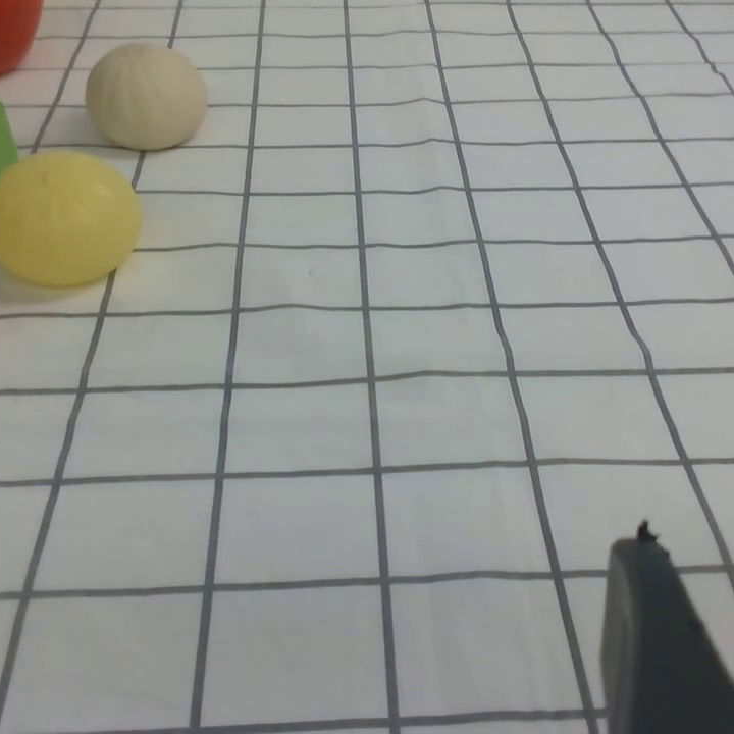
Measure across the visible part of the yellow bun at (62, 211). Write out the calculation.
Physical size ≈ 4.9 cm
Opposite edges: (62, 151), (62, 286)
Apparent size = 286 − 151 = 135 px
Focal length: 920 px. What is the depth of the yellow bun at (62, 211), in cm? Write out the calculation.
Distance from the camera = focal length × physical size ÷ apparent size = 920 × 4.9 ÷ 135 = 33.4 cm
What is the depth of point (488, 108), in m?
0.450
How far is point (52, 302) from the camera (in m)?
0.338
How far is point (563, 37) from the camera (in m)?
0.510
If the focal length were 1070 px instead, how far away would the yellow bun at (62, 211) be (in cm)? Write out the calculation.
Distance from the camera = focal length × physical size ÷ apparent size = 1070 × 4.9 ÷ 135 = 38.8 cm
